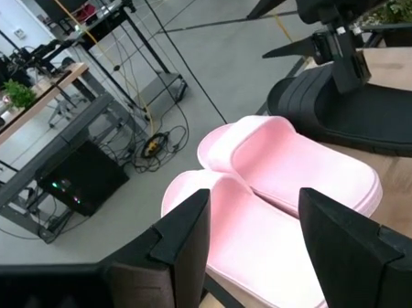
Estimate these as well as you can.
Is it a move to the right to line the TCP up with the black slide @ <369, 107>?
=> yes
you're the gripper. is the pink slides @ <285, 176> less than 100mm from your fingertips?
=> no
How far must the jaws travel forward to reach the level of the black slide @ <369, 107> in millimetres? A rough figure will do.
=> 230
